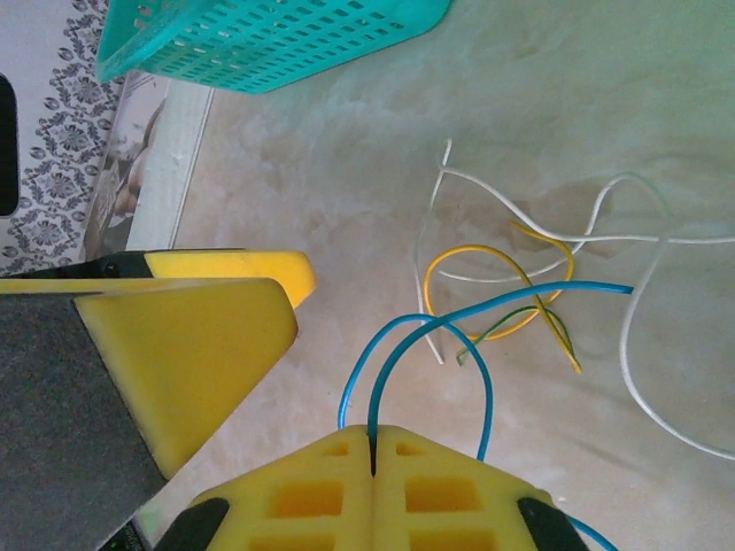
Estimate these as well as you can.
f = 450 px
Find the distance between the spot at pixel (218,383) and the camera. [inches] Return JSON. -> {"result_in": 3.3}
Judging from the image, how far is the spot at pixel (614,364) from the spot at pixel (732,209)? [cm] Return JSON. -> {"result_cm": 5.6}
